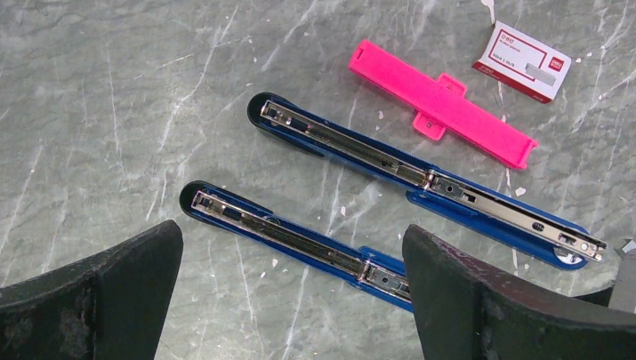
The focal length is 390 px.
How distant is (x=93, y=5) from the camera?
0.305 metres

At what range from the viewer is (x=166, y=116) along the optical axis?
0.991 feet

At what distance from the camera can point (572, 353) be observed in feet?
0.181

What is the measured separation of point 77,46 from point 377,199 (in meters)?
0.271

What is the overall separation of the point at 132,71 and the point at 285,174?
5.82 inches

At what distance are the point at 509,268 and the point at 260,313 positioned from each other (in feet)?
0.659

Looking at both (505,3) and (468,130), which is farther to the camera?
(505,3)

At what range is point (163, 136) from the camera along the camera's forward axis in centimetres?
30.1

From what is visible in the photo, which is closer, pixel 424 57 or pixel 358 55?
pixel 358 55

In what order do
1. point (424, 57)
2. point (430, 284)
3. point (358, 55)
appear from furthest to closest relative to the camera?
point (424, 57) > point (358, 55) > point (430, 284)

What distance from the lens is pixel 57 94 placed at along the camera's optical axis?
0.299 m

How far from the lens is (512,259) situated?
0.309 m

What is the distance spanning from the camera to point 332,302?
300mm

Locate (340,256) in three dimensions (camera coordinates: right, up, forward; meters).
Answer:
(0.016, -0.055, 0.277)

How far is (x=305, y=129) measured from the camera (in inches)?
11.08

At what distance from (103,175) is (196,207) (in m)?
0.086

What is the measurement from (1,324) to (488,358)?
0.295ft

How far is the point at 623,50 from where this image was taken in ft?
1.070

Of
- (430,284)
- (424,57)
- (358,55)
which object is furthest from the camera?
(424,57)

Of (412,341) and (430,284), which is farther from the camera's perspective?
(412,341)

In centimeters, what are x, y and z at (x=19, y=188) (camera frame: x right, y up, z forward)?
(-23.6, -0.6, 29.2)

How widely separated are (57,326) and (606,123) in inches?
15.29

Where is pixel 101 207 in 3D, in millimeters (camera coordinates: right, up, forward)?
(-170, -22, 295)
